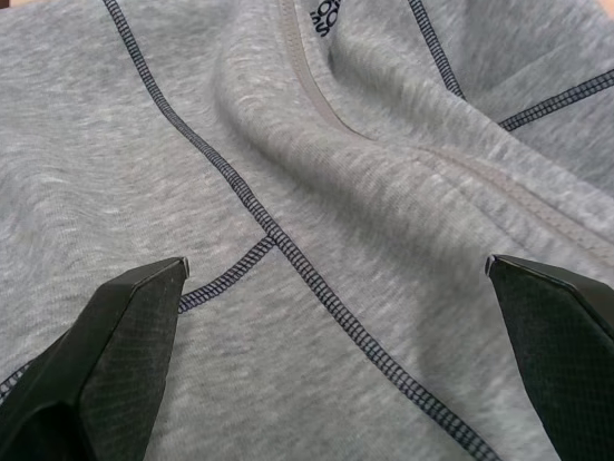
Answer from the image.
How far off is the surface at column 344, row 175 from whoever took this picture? 4.9 in.
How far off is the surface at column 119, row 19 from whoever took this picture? 6.7 in.
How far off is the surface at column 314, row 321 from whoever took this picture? 4.6 in.
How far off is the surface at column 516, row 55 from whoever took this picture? 6.3 in.
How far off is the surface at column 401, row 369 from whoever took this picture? 4.3 in.
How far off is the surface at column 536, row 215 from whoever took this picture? 4.6 in.
